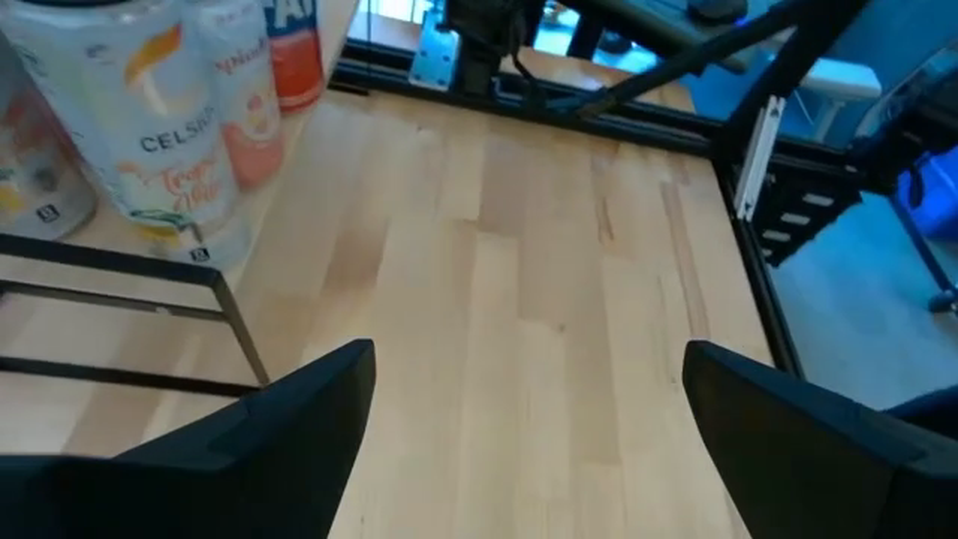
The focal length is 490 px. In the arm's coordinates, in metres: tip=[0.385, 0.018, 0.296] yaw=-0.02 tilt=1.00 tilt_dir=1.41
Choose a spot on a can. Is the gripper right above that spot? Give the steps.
Can: at (108, 51)
Where the gripper would land: below the image
Offset right in the image ≈ -0.136 m
Offset up in the image ≈ 0.105 m
Image right, in the arm's axes = (cos(yaw), sin(yaw)) = (cos(-0.02), sin(-0.02)) = (1.000, -0.020)
Image up, in the arm's axes = (-sin(yaw), cos(yaw)) = (0.020, 1.000)
Move = offset right × image right + offset up × image up = -0.136 × (1.000, -0.020) + 0.105 × (0.020, 1.000) = (-0.134, 0.108) m
Goal = tip + move = (0.385, 0.018) + (-0.134, 0.108) = (0.251, 0.126) m
Distance to move = √((-0.134)² + 0.108²) = 0.172 m
Lined up (within 0.02 m)? 0.172 ≥ 0.02, so no
